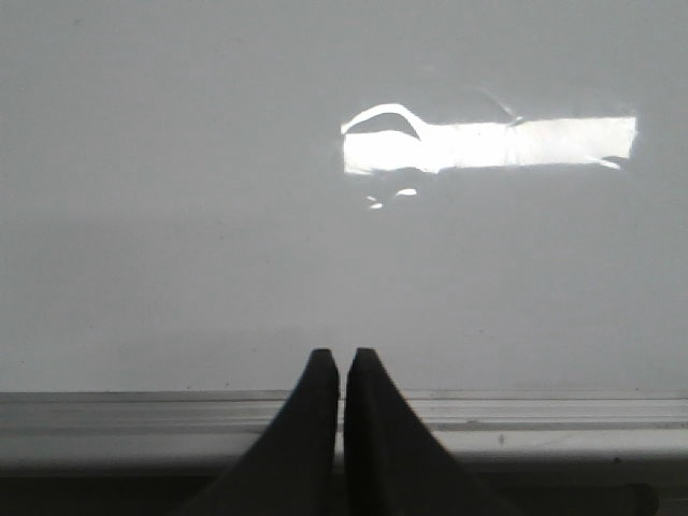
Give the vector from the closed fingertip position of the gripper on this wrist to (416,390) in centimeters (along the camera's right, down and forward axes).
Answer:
(2.0, 0.9, 2.7)

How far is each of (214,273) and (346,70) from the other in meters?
0.07

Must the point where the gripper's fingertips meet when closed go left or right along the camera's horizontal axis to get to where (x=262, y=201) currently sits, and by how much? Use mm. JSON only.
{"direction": "left", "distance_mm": 23}

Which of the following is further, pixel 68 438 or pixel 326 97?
pixel 326 97

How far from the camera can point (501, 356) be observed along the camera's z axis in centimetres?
14.6

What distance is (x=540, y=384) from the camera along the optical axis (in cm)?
14.5

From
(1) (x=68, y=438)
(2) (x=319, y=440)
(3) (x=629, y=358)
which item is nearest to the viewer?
(2) (x=319, y=440)

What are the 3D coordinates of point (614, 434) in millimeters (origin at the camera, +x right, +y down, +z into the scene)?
(72, 53, 142)

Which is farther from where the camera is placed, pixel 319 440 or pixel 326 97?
pixel 326 97

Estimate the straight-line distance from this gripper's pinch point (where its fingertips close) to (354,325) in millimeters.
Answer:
32

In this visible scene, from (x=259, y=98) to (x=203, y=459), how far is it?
10.0 centimetres

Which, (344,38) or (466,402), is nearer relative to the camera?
(466,402)

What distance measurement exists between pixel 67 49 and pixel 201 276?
0.08 metres

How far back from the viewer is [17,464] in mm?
121

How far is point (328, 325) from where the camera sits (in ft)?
0.48

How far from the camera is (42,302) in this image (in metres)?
0.14

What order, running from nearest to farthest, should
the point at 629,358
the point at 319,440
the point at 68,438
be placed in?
1. the point at 319,440
2. the point at 68,438
3. the point at 629,358

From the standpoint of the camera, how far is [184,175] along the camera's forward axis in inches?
5.98

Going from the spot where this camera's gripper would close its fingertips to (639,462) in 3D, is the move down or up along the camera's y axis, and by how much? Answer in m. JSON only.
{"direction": "down", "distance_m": 0.026}

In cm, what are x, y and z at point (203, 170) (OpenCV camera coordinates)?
(-4.1, -1.9, 15.3)

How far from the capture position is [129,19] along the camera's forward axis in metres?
0.16

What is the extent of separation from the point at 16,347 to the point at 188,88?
3.32 inches

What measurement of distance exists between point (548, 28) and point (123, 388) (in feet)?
0.56

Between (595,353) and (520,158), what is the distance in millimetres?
60

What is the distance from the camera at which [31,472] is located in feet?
0.40

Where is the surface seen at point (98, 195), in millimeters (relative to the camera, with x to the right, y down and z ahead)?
(-68, -12, 148)

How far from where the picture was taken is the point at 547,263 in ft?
0.51
